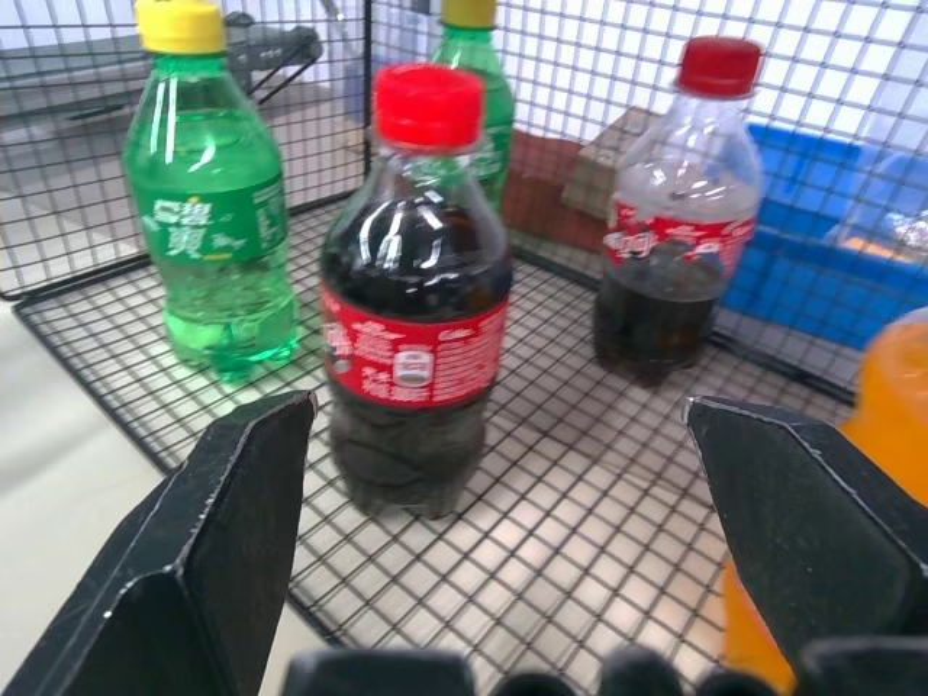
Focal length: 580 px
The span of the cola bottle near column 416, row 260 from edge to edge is 62 millimeters.
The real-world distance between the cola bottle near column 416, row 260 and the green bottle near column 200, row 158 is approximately 123 millimeters.
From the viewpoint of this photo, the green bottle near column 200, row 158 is 238 millimeters away.
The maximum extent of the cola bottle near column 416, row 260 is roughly 163 millimeters.
